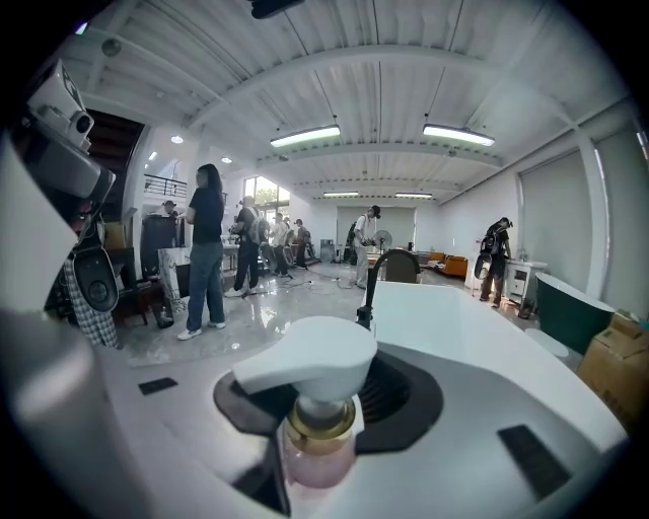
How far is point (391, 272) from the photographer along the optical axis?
221.5cm

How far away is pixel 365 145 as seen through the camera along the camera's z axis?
2642mm

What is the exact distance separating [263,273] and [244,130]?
336.3 centimetres

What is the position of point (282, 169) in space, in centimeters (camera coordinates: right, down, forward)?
(-125.4, -266.3, 389.3)

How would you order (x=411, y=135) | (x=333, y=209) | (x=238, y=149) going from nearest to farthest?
(x=411, y=135) → (x=238, y=149) → (x=333, y=209)

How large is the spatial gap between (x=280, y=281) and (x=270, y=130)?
3.127 metres

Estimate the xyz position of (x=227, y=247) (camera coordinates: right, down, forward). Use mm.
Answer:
(-1979, -299, 2754)

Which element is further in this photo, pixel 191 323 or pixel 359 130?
pixel 359 130

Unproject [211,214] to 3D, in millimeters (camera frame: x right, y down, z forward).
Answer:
(-995, -420, 1111)

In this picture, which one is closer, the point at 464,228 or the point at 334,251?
the point at 464,228

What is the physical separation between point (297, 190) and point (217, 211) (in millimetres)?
4500

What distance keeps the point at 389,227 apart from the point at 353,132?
429.5 centimetres

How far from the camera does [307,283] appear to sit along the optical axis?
11.006 feet

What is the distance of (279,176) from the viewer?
4.325 metres

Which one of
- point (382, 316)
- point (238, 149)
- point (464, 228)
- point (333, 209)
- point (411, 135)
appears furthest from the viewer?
point (333, 209)

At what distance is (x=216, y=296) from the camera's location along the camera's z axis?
132.3cm

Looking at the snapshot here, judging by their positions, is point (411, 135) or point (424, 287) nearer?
point (424, 287)

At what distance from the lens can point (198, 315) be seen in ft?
3.800

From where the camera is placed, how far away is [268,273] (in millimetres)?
4204

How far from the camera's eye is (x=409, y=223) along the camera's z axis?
5.623 metres

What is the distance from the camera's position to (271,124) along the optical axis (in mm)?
2035

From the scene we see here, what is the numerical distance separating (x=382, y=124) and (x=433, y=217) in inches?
187.63

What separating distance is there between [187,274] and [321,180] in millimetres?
4649
